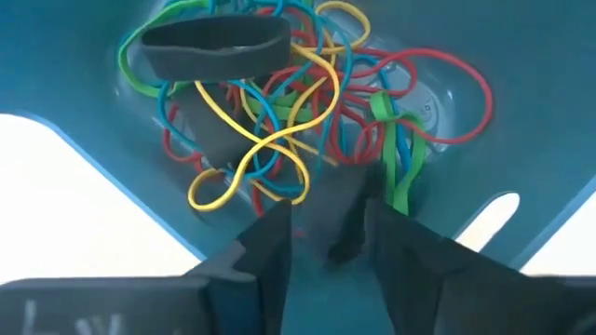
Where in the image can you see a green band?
(402, 163)

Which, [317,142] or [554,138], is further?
[317,142]

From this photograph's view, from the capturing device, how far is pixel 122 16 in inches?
6.34

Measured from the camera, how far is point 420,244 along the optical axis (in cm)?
7.1

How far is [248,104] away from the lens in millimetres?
138

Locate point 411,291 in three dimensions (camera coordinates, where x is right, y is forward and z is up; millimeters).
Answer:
(27, 72, -30)

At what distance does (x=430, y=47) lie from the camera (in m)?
0.13

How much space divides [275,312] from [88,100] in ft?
0.46

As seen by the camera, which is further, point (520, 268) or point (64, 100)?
point (64, 100)

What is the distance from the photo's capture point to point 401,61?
0.14 metres

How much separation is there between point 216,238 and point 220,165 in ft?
0.11

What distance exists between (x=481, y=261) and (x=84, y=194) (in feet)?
0.68

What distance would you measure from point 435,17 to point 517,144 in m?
0.06

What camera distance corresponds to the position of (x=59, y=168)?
18.6 cm

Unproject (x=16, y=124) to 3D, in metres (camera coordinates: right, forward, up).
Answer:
(-0.177, 0.189, 0.027)

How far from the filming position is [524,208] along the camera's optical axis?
8.4 cm

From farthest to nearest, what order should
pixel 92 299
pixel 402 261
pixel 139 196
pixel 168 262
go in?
pixel 168 262 → pixel 139 196 → pixel 402 261 → pixel 92 299

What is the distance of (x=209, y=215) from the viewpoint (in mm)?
135
